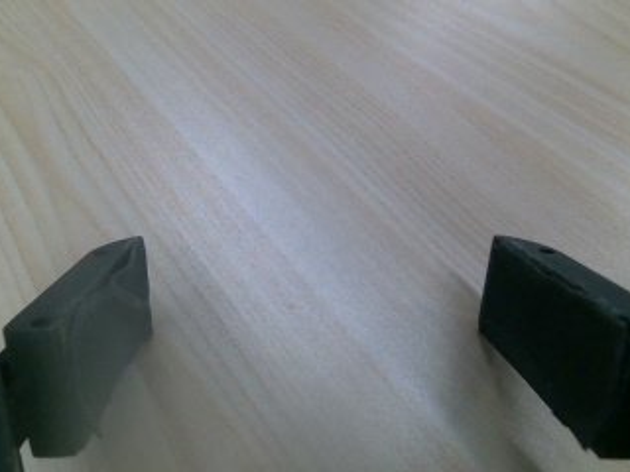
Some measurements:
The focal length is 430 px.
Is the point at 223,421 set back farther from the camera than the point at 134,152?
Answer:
no
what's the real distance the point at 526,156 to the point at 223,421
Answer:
114mm
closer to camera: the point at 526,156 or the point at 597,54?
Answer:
the point at 526,156
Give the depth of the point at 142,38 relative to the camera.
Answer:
151mm
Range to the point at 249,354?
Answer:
100mm
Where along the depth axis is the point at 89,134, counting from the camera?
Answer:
128mm
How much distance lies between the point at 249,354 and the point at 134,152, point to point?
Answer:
71mm
